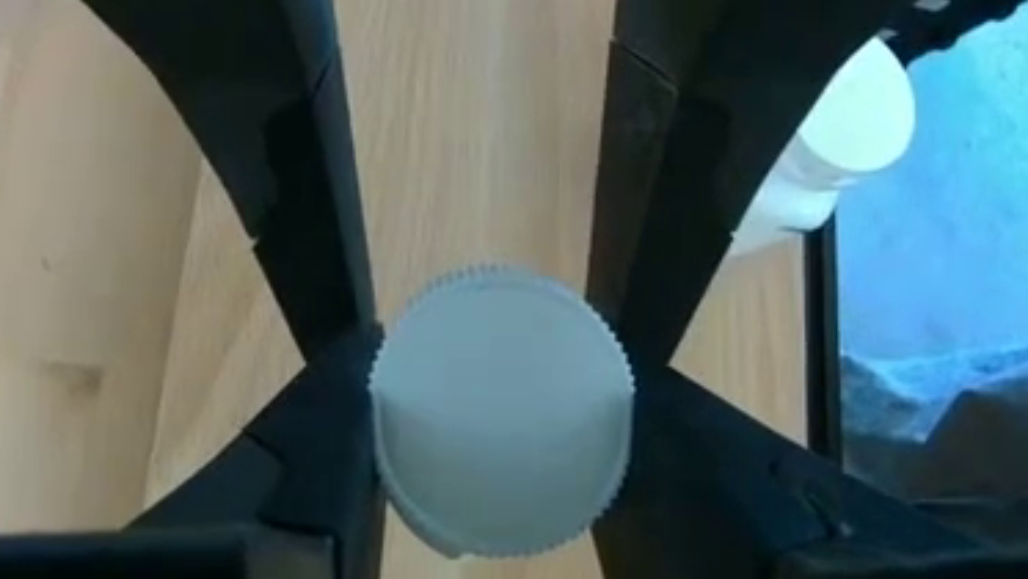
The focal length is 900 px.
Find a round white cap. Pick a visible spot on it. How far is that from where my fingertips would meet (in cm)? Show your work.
Where the fingertips would meet: at (489, 382), depth ≈ 11.0 cm
Round white cap: at (500, 376), depth ≈ 9.6 cm
Ahead = object depth − fingertip depth = 9.6 − 11.0 = -1.4 cm
Right of the fingertips ≈ 0.0 cm
Down from the fingertips ≈ -0.3 cm
Total distance = √(ahead² + right² + down²) = √((-1.4)² + 0.0² + (-0.3)²) = 1.4 cm
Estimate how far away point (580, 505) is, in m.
0.10
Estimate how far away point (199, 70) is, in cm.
10.2
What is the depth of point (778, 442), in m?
0.08
